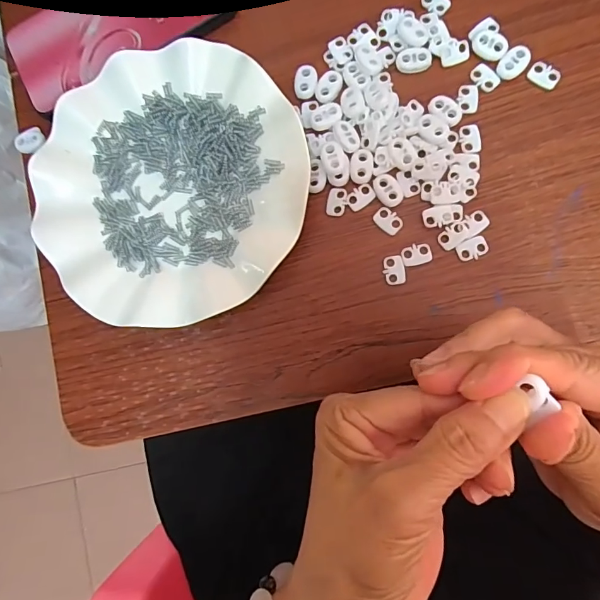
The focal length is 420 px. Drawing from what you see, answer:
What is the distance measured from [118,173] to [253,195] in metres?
0.101

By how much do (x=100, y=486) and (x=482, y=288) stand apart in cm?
86.5

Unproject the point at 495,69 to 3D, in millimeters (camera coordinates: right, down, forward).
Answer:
(127, -150, 272)

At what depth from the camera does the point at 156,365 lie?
0.290 meters

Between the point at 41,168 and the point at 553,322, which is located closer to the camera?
the point at 553,322

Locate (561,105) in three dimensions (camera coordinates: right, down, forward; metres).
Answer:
(0.167, -0.124, 0.268)

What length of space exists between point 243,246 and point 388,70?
0.155 metres

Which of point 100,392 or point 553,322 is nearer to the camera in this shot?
point 553,322

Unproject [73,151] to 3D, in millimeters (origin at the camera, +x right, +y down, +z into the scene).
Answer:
(-160, -105, 295)

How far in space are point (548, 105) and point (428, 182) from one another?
0.090m

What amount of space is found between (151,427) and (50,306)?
0.383 ft

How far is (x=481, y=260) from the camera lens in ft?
0.870

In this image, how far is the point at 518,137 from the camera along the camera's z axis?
27.0 cm

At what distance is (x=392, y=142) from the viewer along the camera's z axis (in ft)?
0.889

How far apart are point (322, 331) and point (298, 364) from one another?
0.027 metres

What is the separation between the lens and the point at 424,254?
0.886 ft

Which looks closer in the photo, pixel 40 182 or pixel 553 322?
pixel 553 322

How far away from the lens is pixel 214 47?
280 millimetres

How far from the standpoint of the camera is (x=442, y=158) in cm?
27.1

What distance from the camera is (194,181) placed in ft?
0.949

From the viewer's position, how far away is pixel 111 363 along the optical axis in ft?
0.969
